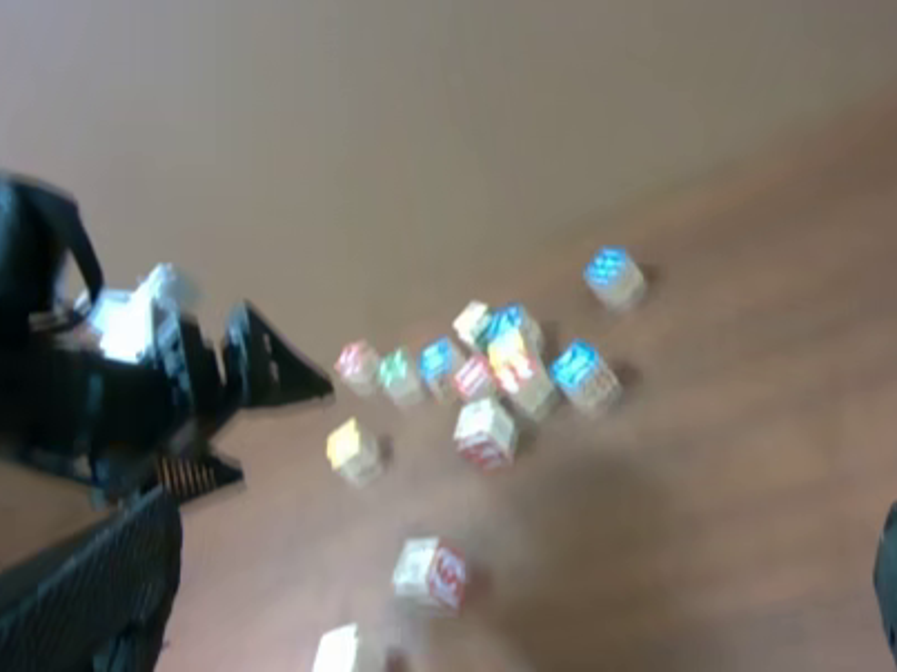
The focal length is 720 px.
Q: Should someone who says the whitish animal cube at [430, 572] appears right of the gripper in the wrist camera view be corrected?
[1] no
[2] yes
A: 2
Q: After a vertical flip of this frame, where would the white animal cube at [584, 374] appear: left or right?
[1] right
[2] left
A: 1
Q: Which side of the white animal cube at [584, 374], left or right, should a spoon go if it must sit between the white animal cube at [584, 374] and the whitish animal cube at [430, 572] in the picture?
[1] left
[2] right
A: 1
